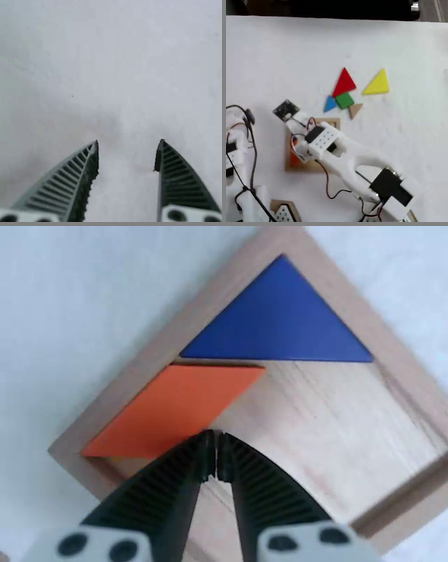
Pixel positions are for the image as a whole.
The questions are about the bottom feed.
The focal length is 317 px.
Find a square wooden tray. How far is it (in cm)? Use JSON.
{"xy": [392, 376], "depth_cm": 12.5}
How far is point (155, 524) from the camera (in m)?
0.08
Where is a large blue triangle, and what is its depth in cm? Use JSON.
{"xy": [279, 317], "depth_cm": 12.0}
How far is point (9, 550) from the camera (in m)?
0.15
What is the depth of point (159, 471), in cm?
10.2
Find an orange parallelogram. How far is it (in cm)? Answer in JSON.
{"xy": [175, 408], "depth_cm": 12.9}
